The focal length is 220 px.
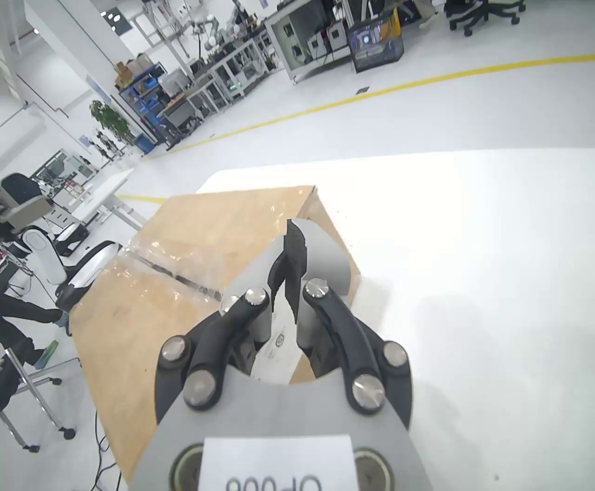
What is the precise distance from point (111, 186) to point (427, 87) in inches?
104.52

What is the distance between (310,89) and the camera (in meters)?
2.754

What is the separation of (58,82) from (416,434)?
27.914 ft

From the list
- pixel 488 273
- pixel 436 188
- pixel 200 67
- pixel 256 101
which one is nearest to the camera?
pixel 488 273

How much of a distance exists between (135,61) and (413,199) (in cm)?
667.4

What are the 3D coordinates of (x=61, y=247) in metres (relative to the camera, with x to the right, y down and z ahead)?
(-3.340, 0.188, 3.031)

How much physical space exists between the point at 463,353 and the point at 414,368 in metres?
0.047

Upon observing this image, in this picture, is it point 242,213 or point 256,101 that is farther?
point 256,101

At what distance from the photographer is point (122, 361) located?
7.25 inches

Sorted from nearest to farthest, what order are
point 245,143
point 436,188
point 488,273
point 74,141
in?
1. point 488,273
2. point 436,188
3. point 245,143
4. point 74,141

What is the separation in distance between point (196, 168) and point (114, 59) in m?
4.159

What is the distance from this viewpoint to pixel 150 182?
12.212 feet

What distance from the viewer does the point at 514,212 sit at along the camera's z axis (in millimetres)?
247

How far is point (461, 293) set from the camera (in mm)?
228

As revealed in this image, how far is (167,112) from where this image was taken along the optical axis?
179.90 inches

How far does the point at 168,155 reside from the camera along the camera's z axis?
4.372 meters

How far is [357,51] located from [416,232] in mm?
2745

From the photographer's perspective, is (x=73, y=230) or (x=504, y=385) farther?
(x=73, y=230)

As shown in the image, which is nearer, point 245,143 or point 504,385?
point 504,385

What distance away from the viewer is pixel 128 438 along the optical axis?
136 millimetres

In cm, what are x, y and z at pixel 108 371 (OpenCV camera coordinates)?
(-16.2, 12.2, 18.5)

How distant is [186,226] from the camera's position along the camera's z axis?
0.919 feet

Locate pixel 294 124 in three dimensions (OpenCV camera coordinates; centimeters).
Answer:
(1.9, -116.9, 235.1)
